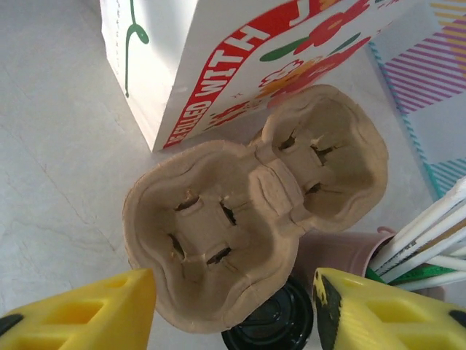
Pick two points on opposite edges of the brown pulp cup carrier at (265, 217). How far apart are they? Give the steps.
True span ≈ 9.7 cm
Opposite edges: (222, 141), (293, 266)
Span in the image = √((293 − 222)² + (266 − 141)²) = 144 px
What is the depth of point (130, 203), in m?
0.168
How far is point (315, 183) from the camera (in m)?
0.262
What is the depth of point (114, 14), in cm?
18.0
